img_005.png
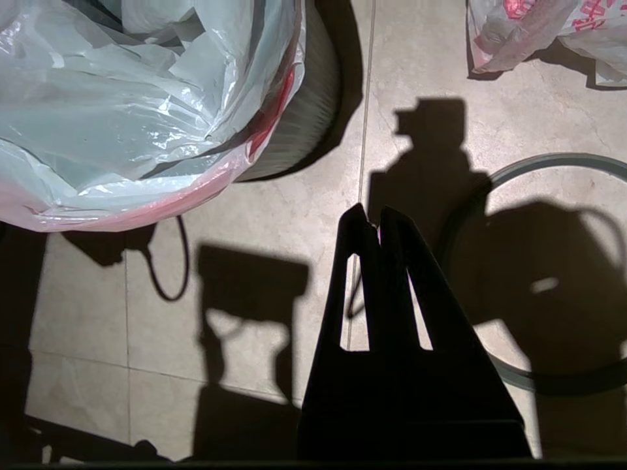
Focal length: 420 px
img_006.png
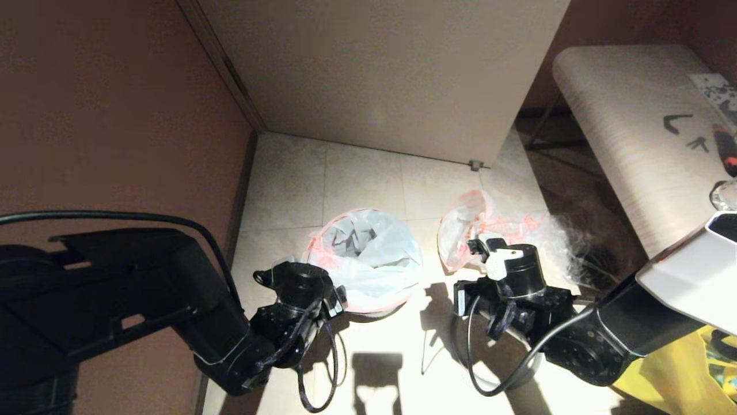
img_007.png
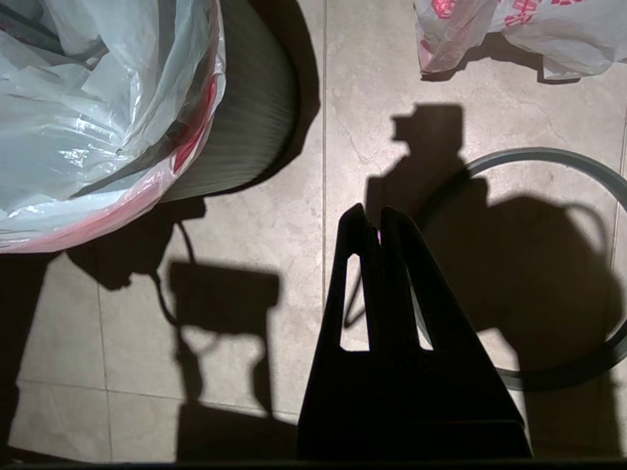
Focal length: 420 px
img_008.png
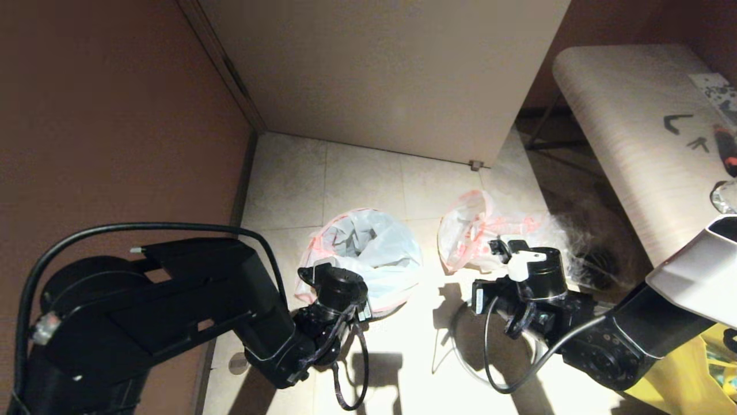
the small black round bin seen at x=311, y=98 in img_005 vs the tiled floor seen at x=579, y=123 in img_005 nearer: small black round bin
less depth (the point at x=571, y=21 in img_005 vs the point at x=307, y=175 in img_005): point at x=571, y=21 in img_005
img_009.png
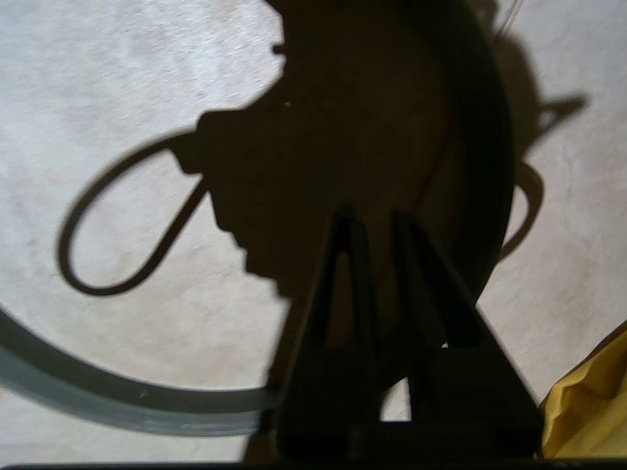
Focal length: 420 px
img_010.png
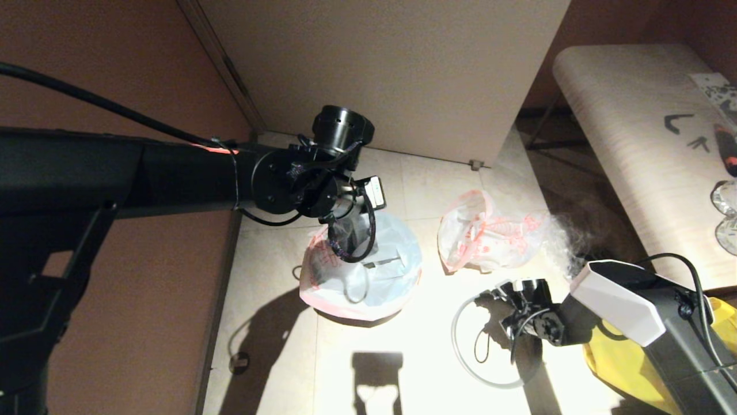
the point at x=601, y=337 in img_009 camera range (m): 0.253
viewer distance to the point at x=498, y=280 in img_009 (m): 0.223
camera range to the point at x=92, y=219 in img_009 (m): 0.187
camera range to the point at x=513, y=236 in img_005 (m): 0.434
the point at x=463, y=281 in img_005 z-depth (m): 0.456
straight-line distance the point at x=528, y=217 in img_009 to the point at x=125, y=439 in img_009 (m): 0.262
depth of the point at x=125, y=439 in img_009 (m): 0.259
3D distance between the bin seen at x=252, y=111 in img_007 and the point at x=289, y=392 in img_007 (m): 0.347
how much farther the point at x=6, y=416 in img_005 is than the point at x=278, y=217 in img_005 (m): 0.167
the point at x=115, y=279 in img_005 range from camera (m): 0.588
